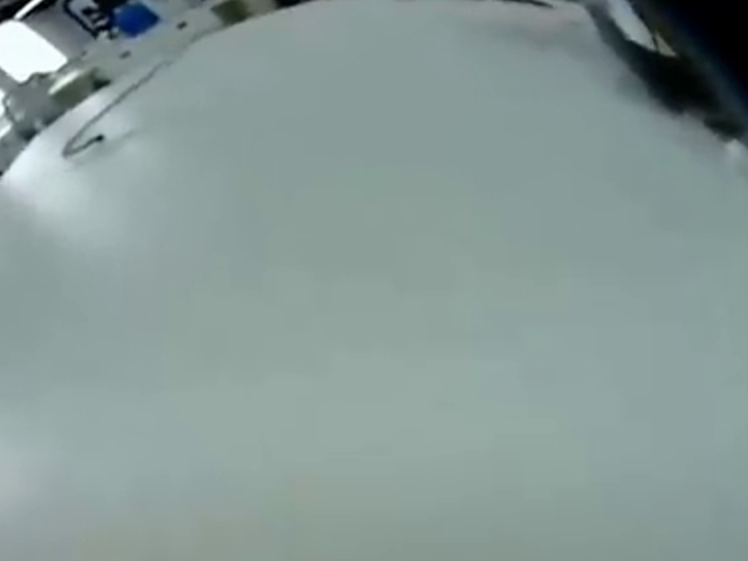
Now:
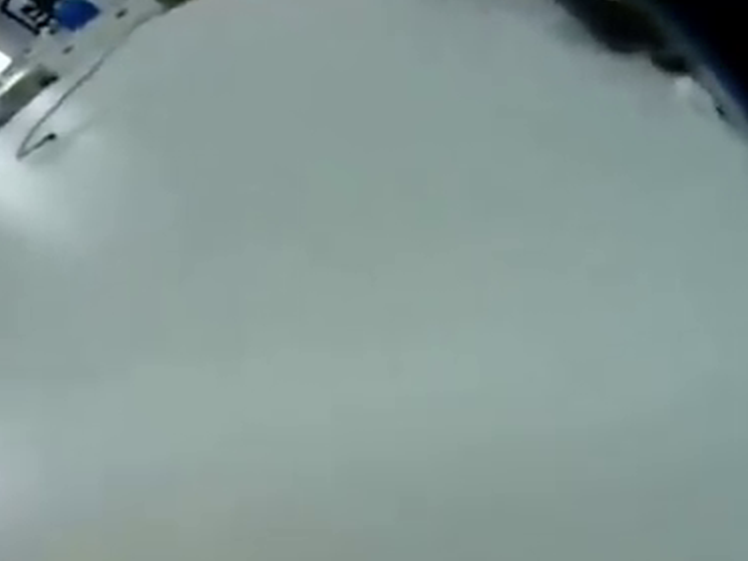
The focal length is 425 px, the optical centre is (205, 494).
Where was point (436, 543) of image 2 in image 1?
out of view
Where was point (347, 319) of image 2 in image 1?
[401, 366]
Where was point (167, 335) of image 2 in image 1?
[203, 359]
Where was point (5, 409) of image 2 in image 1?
[21, 415]
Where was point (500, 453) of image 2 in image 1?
[548, 530]
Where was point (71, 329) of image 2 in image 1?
[99, 339]
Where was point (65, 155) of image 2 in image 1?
[111, 158]
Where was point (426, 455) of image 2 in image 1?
[472, 525]
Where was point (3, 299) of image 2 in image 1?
[31, 299]
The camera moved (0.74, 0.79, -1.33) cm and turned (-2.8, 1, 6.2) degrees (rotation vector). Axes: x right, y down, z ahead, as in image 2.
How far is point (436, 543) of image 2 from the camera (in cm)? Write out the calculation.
In image 1: out of view, so can't triangulate
Depth ≈ 11.9 cm
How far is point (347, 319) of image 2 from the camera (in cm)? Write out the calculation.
In image 1: (401, 366)
Lens distortion: too large to triangulate
Depth ≈ 14.8 cm
